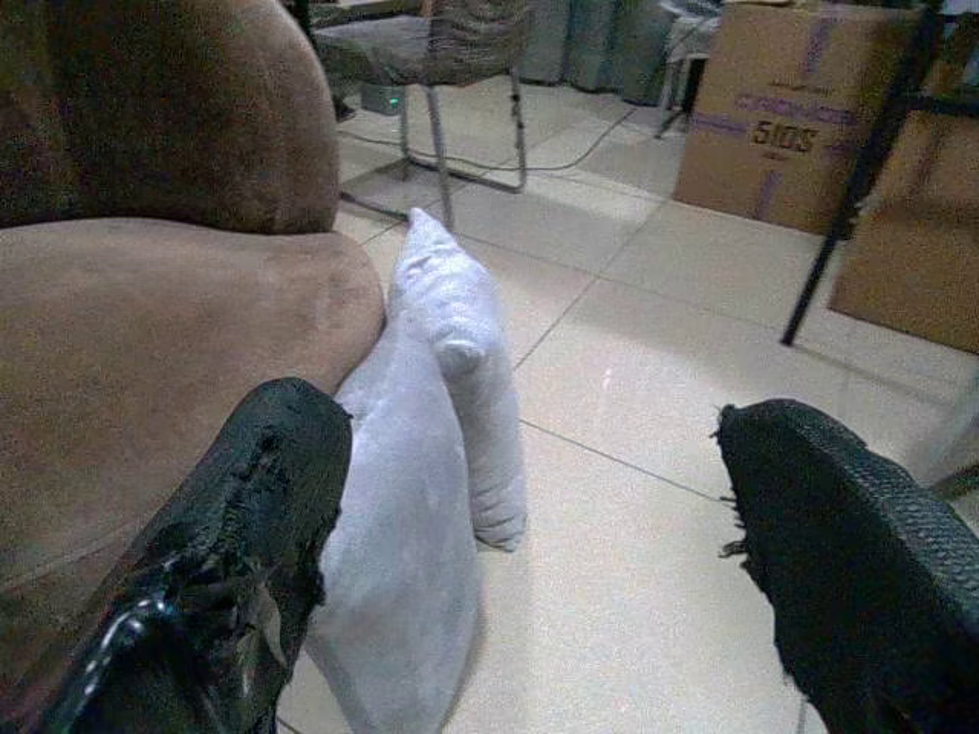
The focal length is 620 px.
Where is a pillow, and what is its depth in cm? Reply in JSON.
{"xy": [439, 286], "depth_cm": 65.3}
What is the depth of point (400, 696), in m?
0.524
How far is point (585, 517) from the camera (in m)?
0.891
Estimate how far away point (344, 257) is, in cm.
71.7
